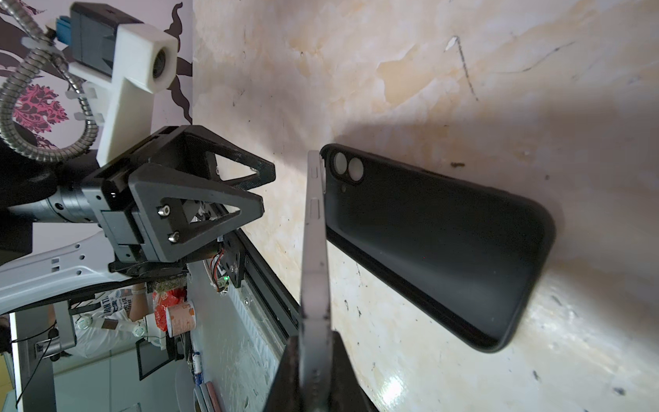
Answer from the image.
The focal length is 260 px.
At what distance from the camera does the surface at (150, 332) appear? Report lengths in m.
1.101 m

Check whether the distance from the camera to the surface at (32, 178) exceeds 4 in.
yep

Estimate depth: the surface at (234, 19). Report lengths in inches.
13.8 in

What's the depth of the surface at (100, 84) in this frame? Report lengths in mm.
147 mm

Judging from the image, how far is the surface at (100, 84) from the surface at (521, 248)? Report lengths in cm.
24.0 cm

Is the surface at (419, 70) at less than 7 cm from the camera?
nope

